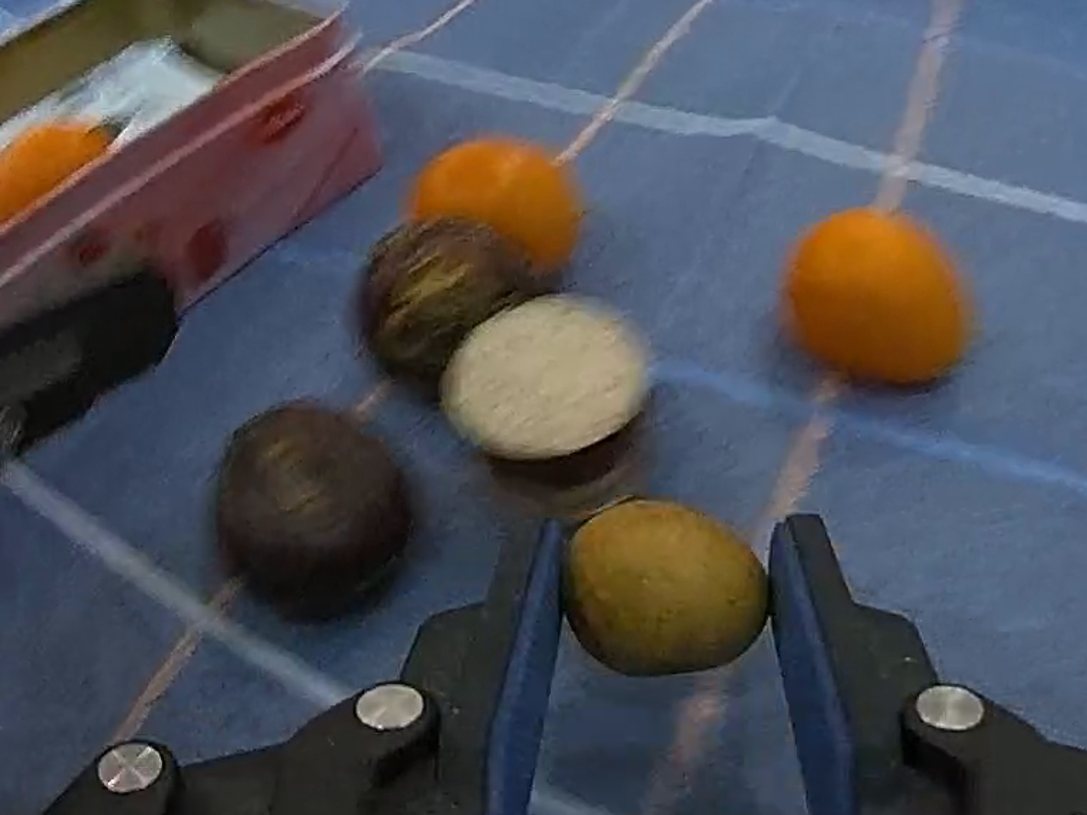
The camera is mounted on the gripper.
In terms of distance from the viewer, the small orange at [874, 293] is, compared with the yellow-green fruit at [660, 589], farther.
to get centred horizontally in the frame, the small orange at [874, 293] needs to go left.
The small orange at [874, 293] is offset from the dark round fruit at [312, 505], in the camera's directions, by 10.1 centimeters to the right, 3.6 centimeters up and 3.2 centimeters forward.
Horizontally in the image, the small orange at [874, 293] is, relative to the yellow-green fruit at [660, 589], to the right.
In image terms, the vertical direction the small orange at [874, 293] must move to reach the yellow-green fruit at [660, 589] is down.
